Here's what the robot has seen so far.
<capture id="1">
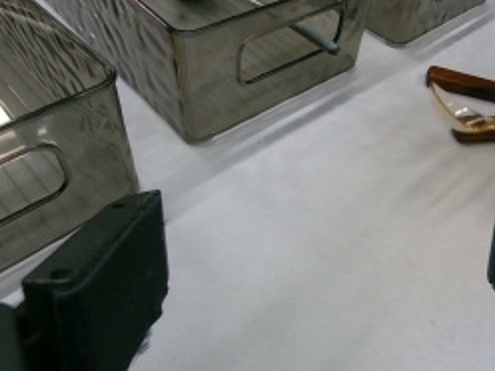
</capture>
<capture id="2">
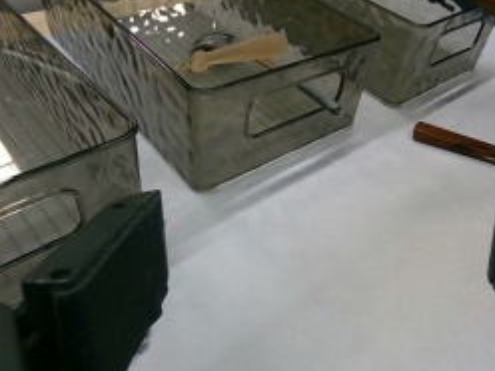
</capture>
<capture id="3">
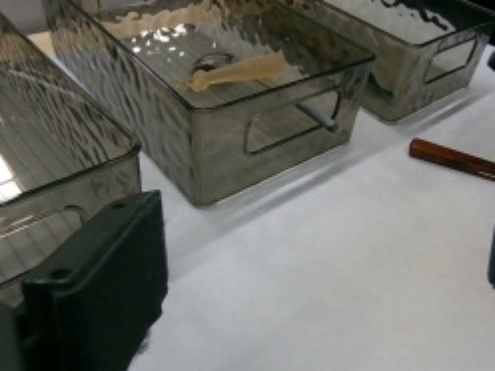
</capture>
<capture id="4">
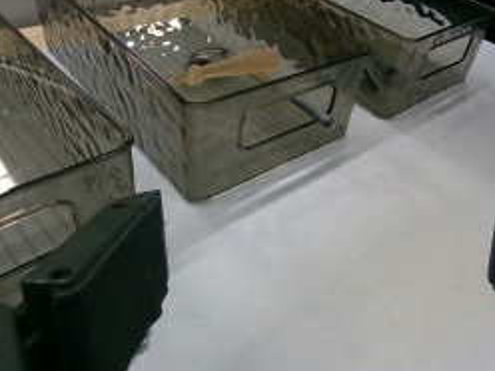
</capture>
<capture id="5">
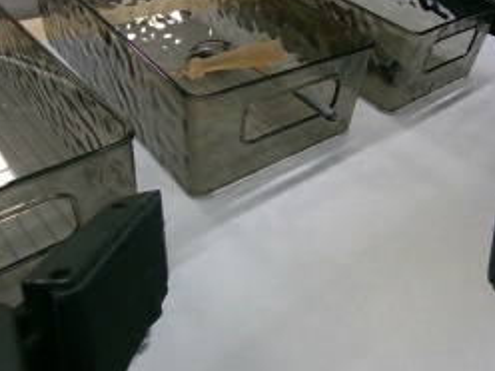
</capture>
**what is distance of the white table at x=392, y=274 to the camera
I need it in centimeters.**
24.7 cm

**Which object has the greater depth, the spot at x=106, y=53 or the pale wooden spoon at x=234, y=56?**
the pale wooden spoon at x=234, y=56

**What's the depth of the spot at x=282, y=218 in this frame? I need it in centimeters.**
27.4 cm

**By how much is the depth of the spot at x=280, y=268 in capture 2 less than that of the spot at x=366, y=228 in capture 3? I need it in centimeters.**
3.9 cm

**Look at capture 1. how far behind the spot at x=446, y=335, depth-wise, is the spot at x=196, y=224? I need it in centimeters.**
4.0 cm

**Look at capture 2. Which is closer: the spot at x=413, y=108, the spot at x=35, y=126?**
the spot at x=35, y=126

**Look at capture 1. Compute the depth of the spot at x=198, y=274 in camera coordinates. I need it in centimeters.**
21.1 cm

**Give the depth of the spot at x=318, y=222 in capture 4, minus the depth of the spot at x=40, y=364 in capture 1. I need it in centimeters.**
21.3 cm

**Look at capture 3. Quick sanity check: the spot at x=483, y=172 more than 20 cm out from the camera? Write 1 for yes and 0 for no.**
1

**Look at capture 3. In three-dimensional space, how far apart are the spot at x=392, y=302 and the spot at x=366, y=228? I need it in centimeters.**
5.6 cm

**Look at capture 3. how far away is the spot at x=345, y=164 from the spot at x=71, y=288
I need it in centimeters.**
28.6 cm

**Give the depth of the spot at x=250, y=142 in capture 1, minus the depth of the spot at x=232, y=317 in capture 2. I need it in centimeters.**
5.1 cm

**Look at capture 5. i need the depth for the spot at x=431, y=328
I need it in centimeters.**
22.2 cm

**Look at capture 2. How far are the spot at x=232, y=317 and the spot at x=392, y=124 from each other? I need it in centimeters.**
21.7 cm

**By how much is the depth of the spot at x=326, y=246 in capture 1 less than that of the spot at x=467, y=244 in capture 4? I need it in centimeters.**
5.2 cm

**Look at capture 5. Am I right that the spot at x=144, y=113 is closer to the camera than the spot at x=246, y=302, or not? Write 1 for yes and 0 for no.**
0

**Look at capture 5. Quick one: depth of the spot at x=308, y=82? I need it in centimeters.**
27.1 cm

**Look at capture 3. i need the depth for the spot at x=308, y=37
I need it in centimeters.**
35.2 cm

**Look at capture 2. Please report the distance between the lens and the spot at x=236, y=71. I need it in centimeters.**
39.0 cm

